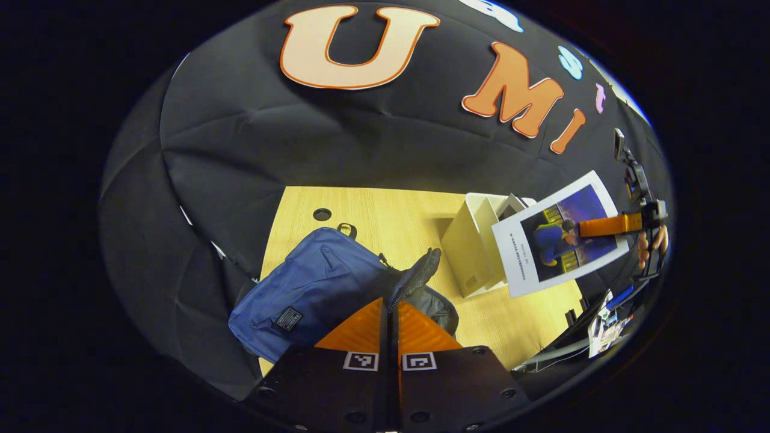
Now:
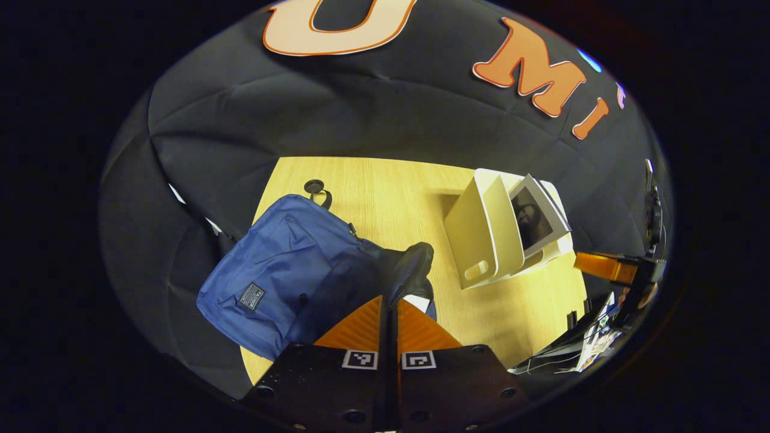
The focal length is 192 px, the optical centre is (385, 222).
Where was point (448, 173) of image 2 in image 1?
[441, 199]
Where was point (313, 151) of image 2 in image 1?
[319, 181]
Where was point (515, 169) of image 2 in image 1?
[500, 191]
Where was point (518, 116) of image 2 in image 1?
[500, 142]
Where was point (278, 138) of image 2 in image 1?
[286, 167]
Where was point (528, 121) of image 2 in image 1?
[509, 145]
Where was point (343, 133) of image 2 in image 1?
[348, 165]
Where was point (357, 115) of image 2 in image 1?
[361, 149]
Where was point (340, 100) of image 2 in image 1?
[347, 134]
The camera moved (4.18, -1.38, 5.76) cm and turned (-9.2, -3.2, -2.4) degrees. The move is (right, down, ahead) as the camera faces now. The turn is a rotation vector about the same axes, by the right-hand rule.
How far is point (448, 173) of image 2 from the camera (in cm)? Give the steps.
In image 1: (441, 199)
Lens distortion: too large to triangulate
Depth ≈ 63.8 cm
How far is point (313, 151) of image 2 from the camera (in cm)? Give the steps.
In image 1: (319, 181)
Lens distortion: too large to triangulate
Depth ≈ 53.5 cm
